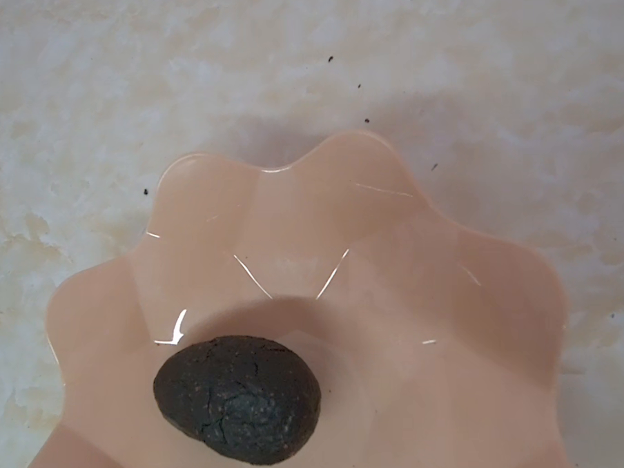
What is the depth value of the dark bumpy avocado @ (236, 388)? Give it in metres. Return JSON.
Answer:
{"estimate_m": 0.213}
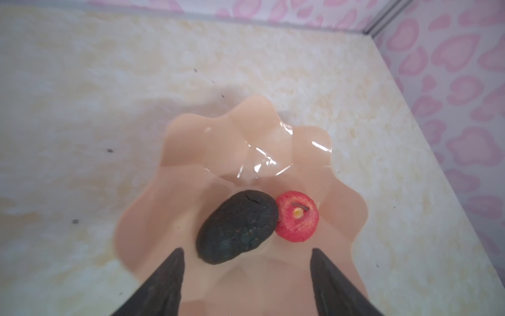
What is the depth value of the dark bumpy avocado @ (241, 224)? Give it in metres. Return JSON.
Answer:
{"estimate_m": 0.166}
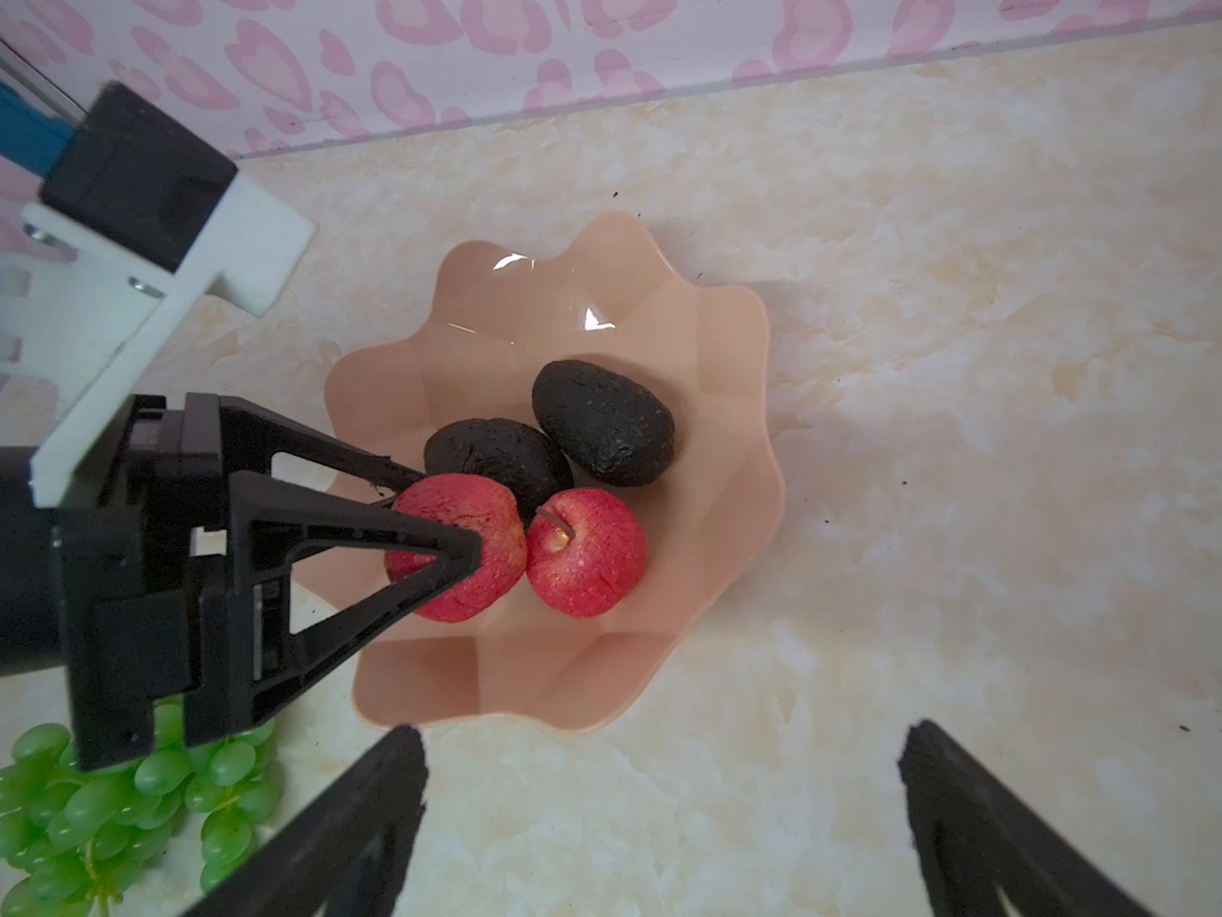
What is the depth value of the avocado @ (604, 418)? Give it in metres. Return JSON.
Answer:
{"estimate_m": 0.247}
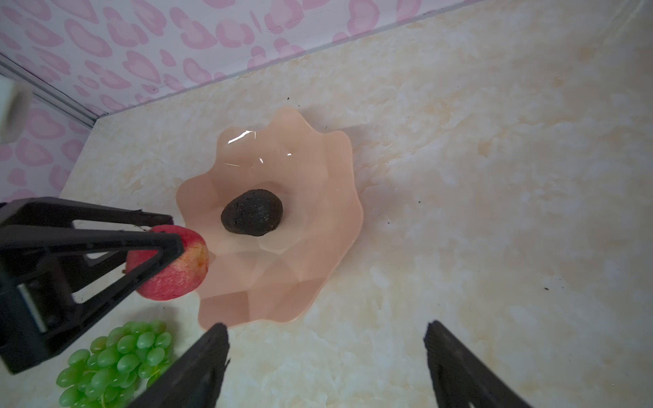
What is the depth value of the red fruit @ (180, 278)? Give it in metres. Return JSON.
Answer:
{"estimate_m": 0.173}
